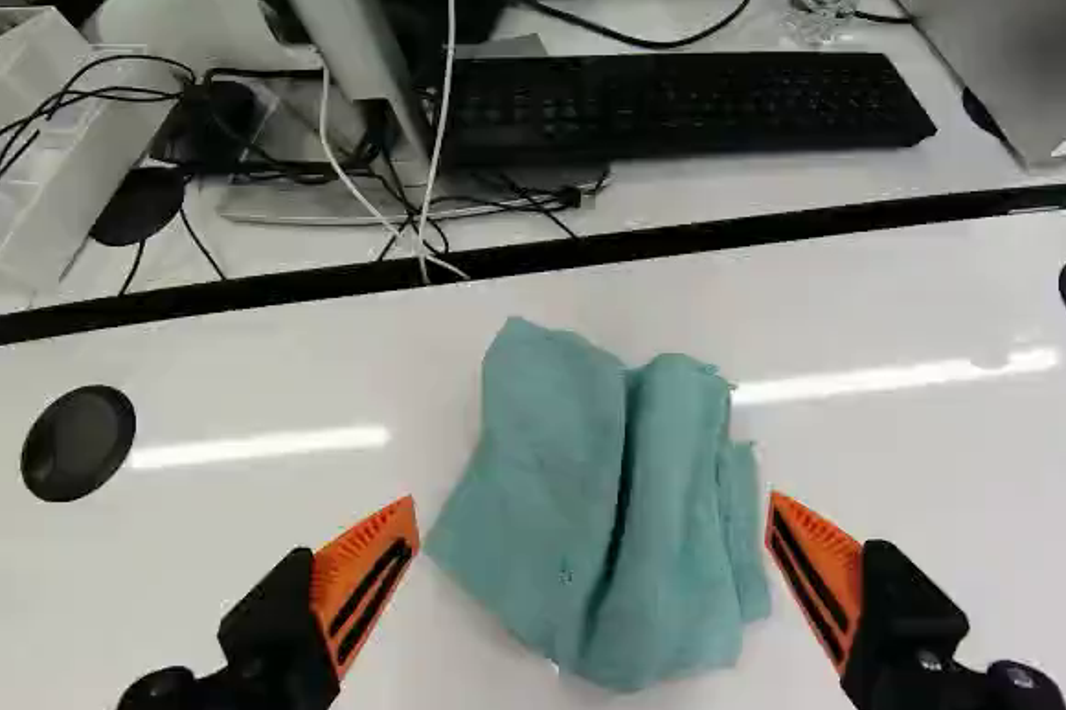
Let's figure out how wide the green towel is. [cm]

20.3

